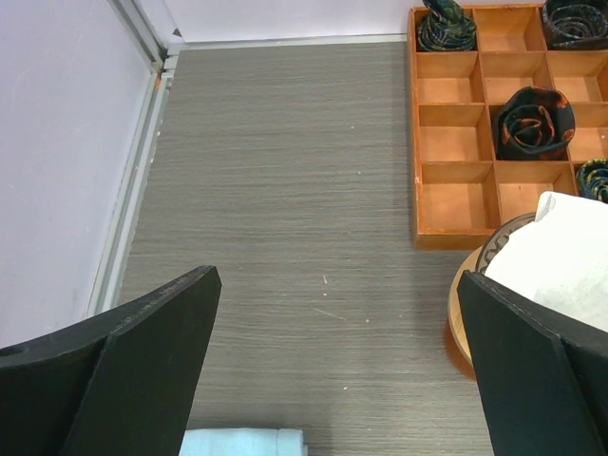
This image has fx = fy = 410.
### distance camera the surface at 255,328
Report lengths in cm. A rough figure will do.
Looks like 46 cm.

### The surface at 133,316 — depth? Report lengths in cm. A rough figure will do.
It's roughly 10 cm from the lens.

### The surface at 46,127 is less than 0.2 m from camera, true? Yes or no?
No

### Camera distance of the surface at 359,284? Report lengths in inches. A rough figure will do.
Maybe 18 in.

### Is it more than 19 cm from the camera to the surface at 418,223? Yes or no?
Yes

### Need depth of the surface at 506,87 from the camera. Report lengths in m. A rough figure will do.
It's 0.53 m away.

